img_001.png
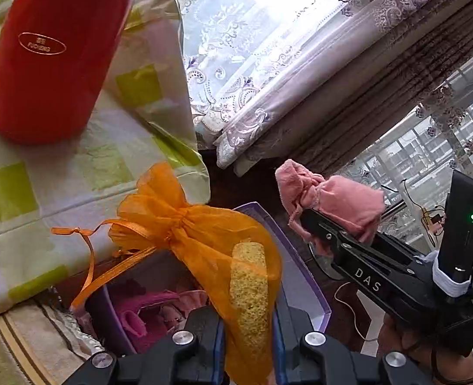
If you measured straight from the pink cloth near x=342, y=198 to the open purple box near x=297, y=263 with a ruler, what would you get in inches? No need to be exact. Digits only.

10

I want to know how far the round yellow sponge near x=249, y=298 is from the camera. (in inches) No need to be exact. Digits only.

4

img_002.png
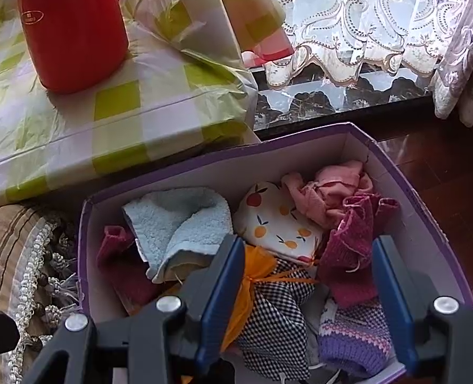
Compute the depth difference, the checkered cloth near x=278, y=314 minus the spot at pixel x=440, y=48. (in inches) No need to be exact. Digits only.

-26

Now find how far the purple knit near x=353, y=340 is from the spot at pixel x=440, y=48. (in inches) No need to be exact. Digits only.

44

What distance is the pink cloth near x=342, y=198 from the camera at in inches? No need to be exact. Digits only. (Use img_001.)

8

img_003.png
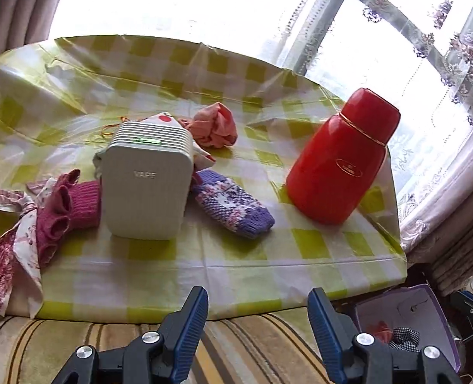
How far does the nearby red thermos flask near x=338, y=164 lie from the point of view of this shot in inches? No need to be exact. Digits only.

13

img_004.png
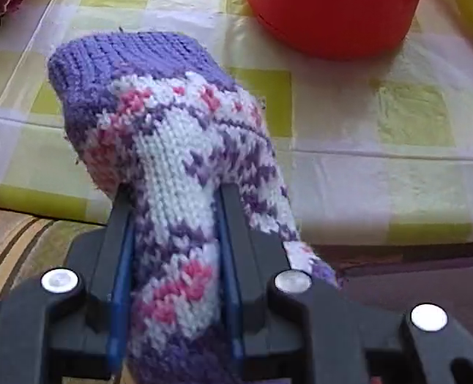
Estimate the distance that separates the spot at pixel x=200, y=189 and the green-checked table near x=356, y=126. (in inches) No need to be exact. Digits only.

8

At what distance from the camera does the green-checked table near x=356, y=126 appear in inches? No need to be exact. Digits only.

11

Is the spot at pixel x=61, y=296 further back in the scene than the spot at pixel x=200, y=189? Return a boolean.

False

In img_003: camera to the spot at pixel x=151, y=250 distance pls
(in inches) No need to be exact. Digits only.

10

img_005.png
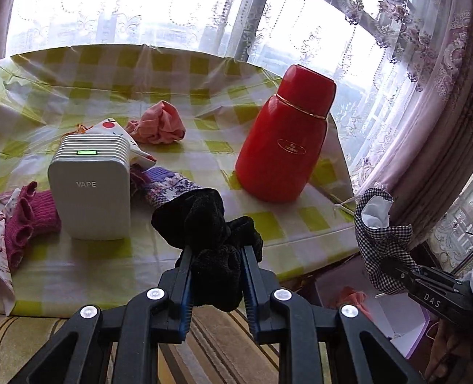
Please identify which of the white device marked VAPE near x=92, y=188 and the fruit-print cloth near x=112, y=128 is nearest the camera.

white device marked VAPE

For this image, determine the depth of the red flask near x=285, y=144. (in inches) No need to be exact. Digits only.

13

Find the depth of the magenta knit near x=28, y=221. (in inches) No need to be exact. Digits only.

7

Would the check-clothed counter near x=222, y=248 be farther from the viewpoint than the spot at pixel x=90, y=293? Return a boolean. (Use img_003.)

True

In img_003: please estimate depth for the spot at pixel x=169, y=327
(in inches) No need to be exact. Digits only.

3

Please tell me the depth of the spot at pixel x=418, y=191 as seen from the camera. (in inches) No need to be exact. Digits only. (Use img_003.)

42

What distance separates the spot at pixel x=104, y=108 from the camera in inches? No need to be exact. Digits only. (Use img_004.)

5

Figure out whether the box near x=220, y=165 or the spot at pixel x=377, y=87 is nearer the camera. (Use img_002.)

box near x=220, y=165

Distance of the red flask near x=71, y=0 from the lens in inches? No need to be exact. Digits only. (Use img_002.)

11

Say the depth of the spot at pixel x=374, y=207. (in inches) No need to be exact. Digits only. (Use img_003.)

18

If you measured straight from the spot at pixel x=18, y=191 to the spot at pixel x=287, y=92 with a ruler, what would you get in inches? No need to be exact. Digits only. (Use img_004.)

7

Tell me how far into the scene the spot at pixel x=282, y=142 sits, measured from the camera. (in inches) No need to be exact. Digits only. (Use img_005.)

13

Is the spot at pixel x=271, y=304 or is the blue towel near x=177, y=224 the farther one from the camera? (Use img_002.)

blue towel near x=177, y=224

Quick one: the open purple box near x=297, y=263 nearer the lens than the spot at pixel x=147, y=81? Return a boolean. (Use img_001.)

False

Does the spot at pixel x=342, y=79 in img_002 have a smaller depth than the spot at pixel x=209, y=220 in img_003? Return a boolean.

False

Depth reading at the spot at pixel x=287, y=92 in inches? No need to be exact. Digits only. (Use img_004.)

11

